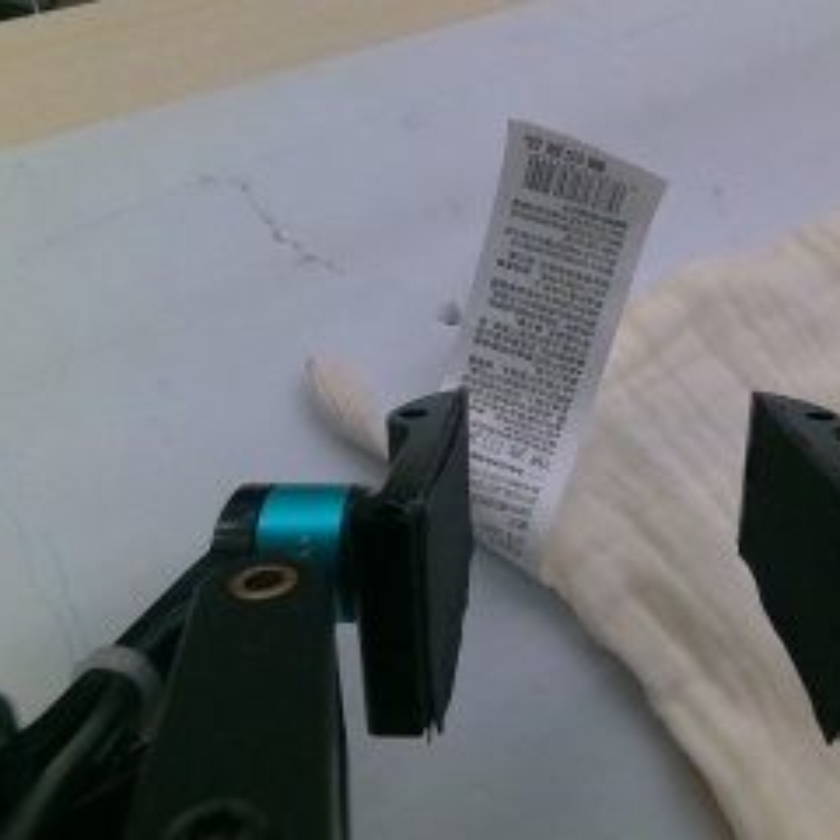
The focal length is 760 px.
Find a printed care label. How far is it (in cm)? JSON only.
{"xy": [579, 201], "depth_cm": 13.8}
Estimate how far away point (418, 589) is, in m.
0.075
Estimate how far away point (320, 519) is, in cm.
7.8
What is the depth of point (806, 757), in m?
0.132
